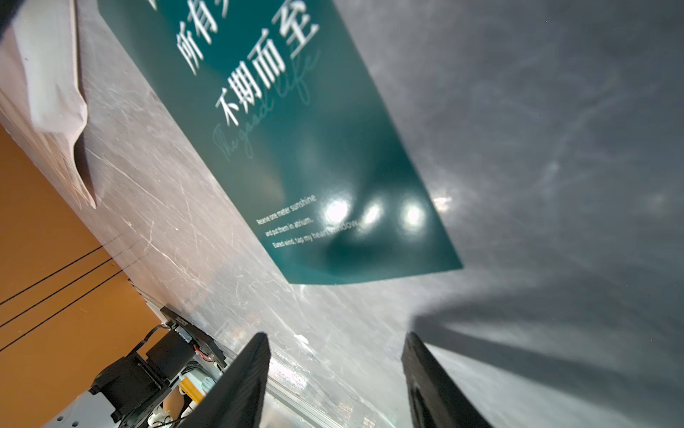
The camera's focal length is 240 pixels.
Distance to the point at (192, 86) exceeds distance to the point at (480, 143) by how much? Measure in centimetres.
4.2 centimetres
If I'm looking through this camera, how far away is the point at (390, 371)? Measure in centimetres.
12.7 centimetres
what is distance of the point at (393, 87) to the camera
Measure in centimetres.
5.7 centimetres
